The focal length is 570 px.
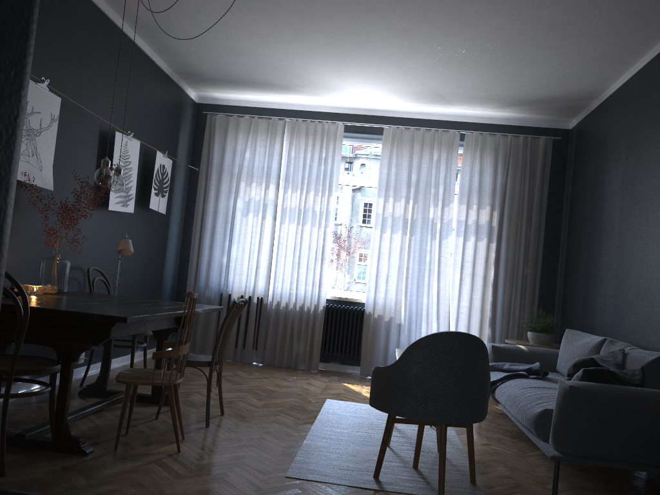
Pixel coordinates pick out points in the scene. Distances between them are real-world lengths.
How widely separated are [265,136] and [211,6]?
7.18ft

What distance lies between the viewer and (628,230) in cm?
453

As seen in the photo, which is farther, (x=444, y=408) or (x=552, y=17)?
(x=552, y=17)

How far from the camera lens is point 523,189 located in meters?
6.18

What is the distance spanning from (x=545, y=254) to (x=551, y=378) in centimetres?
222

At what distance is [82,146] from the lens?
444 centimetres

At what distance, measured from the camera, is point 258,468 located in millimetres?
2930

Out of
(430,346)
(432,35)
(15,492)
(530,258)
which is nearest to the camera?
(15,492)

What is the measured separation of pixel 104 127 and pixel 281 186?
2.17 m

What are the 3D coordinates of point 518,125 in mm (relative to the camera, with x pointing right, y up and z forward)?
(2108, 1468, 6390)

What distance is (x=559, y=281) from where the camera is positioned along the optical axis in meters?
6.22

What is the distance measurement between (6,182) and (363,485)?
2.36m

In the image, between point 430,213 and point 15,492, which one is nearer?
point 15,492

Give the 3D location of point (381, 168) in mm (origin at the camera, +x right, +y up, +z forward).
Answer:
(569, 979, 6349)

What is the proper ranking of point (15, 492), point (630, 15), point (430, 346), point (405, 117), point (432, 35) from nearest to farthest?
point (15, 492) < point (430, 346) < point (630, 15) < point (432, 35) < point (405, 117)

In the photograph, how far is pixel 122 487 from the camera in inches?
98.4

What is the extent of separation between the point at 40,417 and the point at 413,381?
2.26 metres

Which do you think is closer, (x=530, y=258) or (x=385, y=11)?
(x=385, y=11)

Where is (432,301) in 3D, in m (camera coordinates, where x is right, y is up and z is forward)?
(1.11, -0.49, 6.14)

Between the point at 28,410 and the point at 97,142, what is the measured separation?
2.18m

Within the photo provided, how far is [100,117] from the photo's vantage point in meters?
4.46

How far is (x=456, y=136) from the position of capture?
6.27m

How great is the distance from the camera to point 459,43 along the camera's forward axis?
459 centimetres
